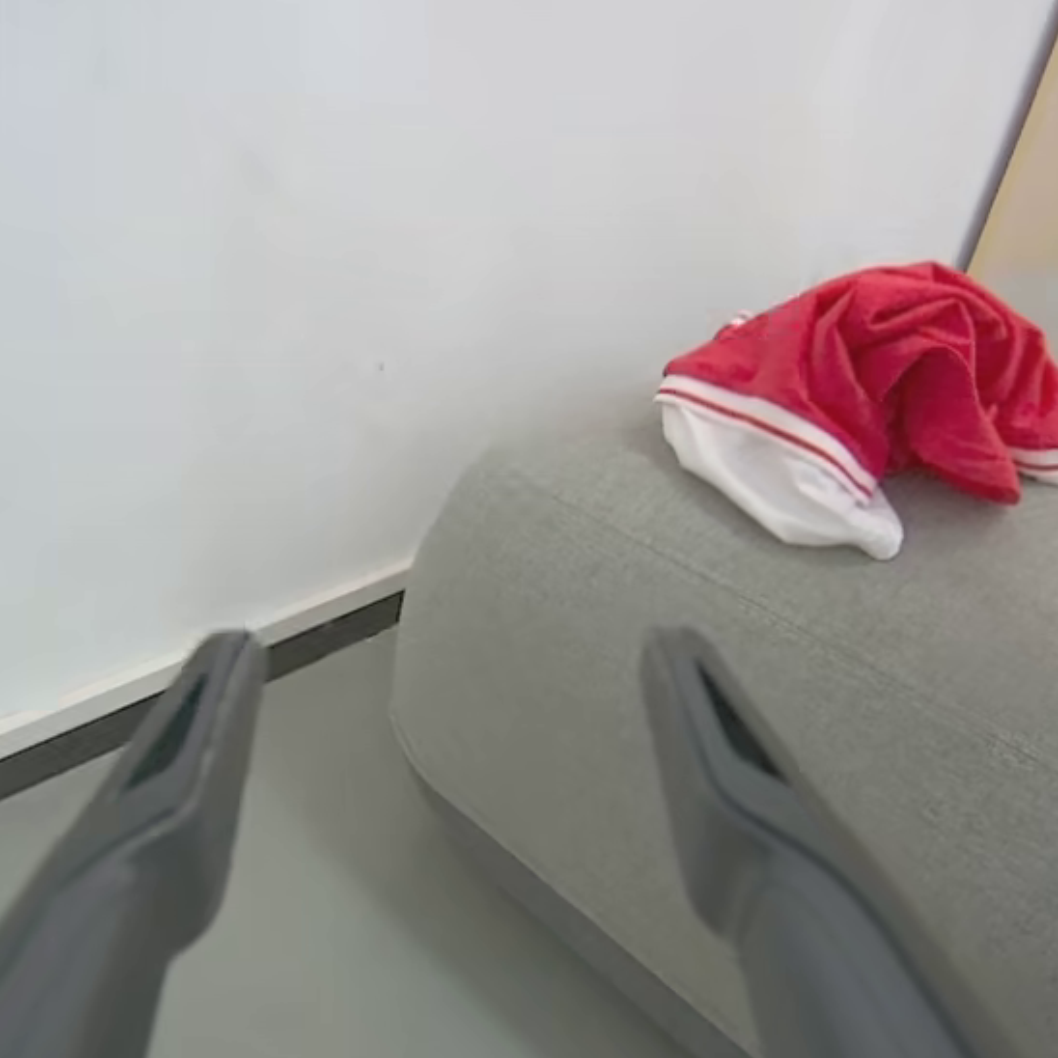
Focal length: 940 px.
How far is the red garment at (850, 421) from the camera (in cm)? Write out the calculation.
Physical size ~ 18.2 cm
Endpoints: (713, 480), (1042, 341)
Apparent size = sqrt((1042 - 713)**2 + (480 - 341)**2) = 357 px
Distance from the camera = focal length * physical size / apparent size = 940 * 18.2 / 357 = 47.9 cm
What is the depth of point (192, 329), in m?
0.65
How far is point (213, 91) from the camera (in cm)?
57.5
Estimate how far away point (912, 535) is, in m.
0.47
